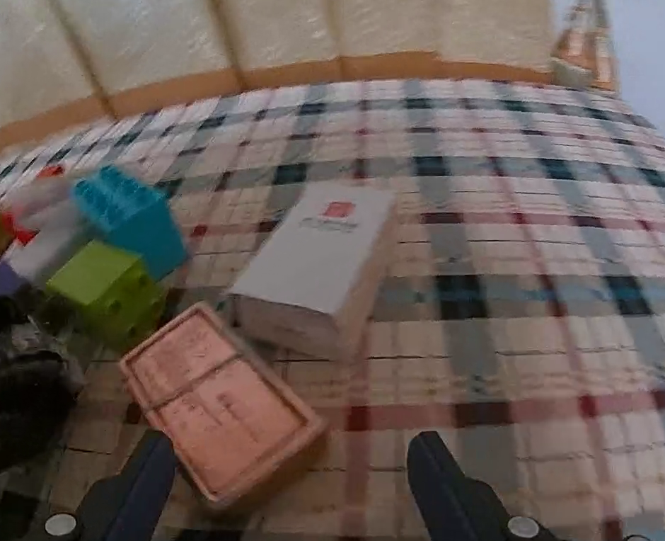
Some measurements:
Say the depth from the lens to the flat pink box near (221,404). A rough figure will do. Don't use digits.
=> five inches
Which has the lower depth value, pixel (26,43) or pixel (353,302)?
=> pixel (353,302)
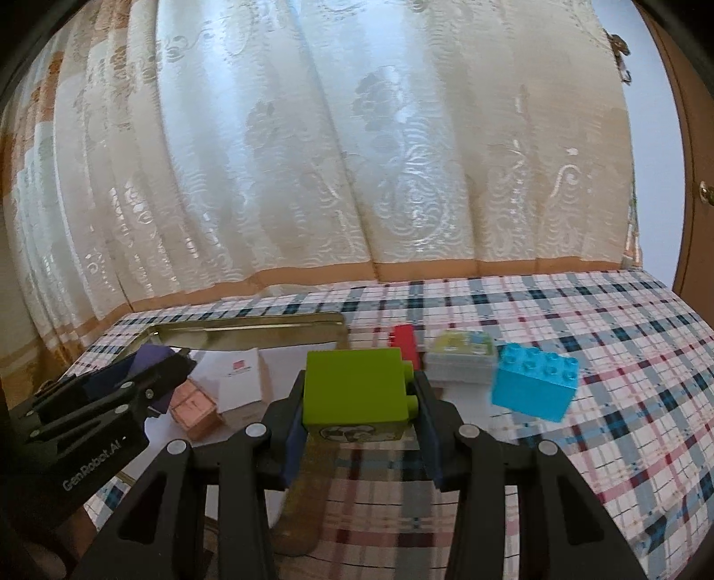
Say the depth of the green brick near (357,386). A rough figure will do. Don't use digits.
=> four inches
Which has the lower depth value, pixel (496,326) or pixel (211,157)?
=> pixel (496,326)
